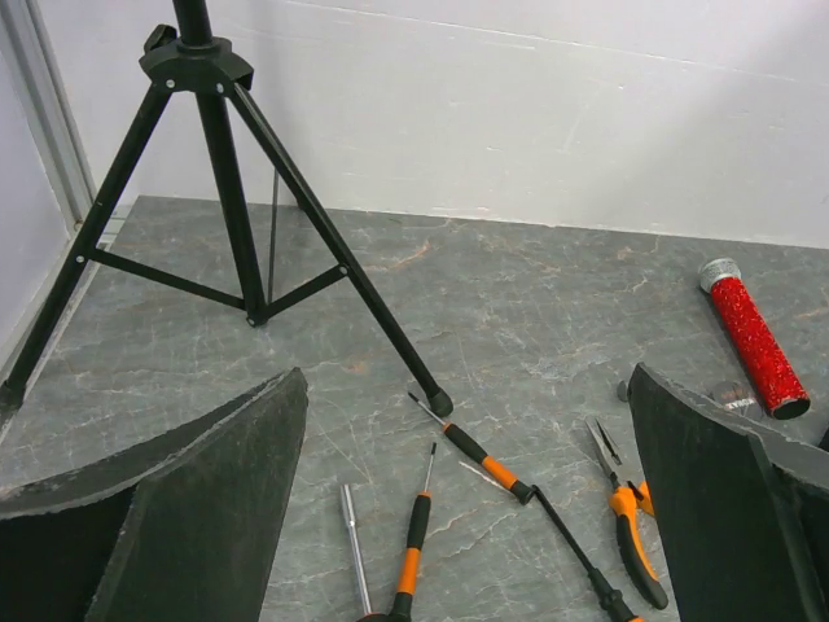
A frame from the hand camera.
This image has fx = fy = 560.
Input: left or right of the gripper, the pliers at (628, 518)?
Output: Right.
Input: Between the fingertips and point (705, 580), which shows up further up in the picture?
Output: The fingertips.
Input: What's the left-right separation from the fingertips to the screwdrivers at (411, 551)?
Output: 4.4 centimetres to the left.
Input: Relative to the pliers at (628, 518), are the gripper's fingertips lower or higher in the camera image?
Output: Higher.
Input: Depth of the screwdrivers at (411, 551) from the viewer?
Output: 39.7 centimetres.
